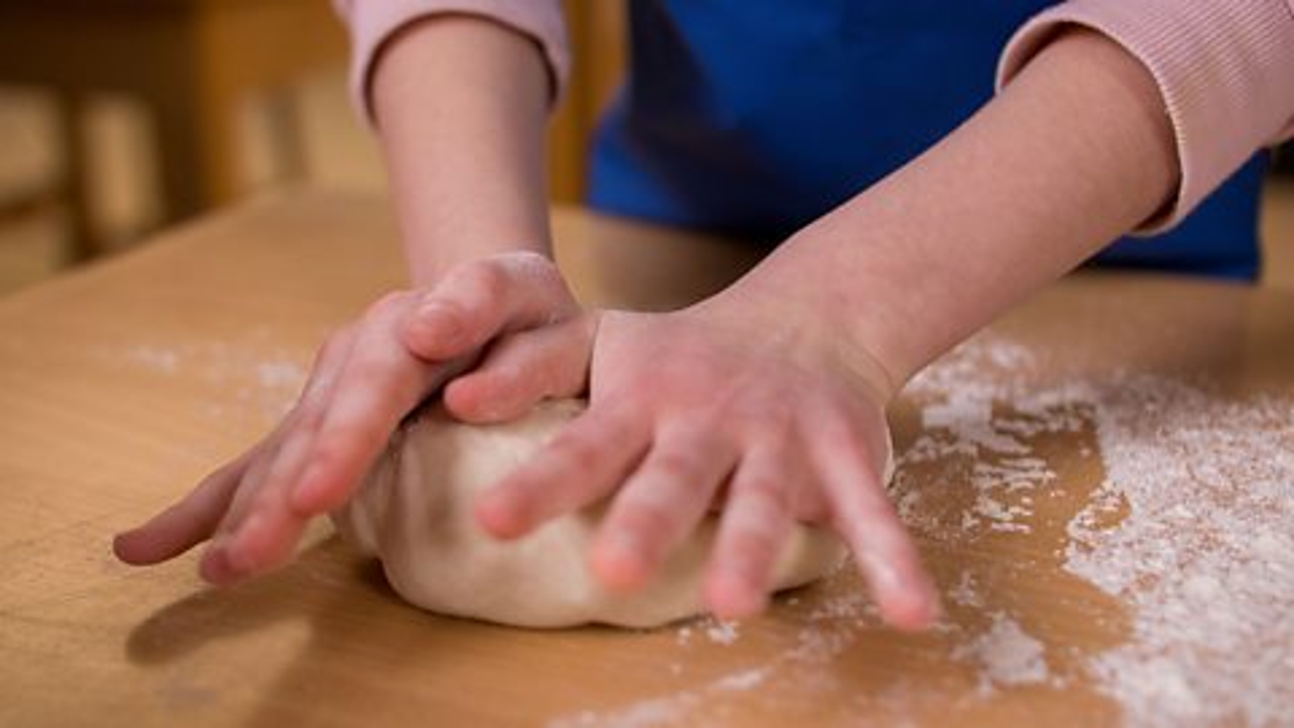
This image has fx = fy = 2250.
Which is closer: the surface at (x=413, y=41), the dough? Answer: dough
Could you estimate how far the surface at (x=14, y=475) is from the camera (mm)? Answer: 867
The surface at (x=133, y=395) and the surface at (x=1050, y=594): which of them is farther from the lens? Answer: surface at (x=133, y=395)
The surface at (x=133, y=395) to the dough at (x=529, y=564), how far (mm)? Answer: 294
